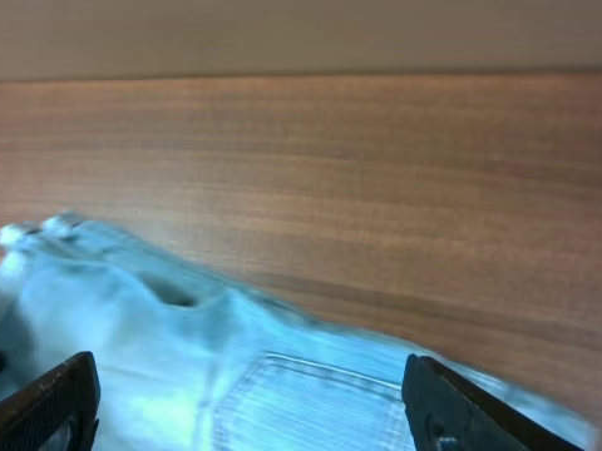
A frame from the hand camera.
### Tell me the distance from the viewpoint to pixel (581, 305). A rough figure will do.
~0.32 meters

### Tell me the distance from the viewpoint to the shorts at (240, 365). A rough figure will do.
~0.35 meters

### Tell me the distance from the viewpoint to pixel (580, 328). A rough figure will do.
~0.31 meters

